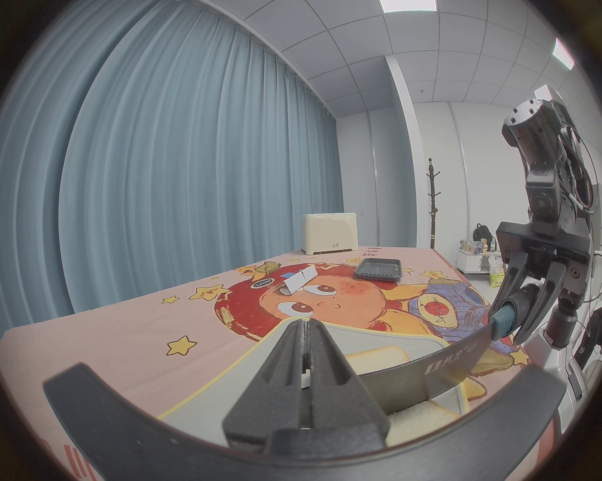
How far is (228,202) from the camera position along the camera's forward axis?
1.02m

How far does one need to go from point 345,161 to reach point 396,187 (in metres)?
1.04

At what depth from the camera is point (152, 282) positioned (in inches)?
23.82

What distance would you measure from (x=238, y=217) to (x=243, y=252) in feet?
0.82

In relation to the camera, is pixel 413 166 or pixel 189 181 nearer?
pixel 189 181

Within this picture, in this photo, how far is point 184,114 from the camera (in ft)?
2.20

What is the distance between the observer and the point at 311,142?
1896mm

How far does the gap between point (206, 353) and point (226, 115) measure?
132.7cm

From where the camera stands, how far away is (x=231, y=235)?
1047 mm

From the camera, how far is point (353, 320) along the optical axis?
0.20 metres

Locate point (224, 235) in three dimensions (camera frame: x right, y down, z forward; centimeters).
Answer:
(-47.9, -2.6, 97.2)

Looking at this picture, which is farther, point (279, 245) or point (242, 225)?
point (279, 245)

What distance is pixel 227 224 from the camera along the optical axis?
1.03m

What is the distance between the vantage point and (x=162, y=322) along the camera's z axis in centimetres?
18.0

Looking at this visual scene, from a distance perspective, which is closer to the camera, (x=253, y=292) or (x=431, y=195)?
(x=253, y=292)

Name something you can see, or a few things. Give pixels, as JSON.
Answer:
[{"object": "blade", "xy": [433, 375]}, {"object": "bread", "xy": [375, 359]}]

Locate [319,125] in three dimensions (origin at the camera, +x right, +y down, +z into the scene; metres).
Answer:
(0.296, -1.718, 2.125)

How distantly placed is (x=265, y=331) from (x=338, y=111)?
3461mm
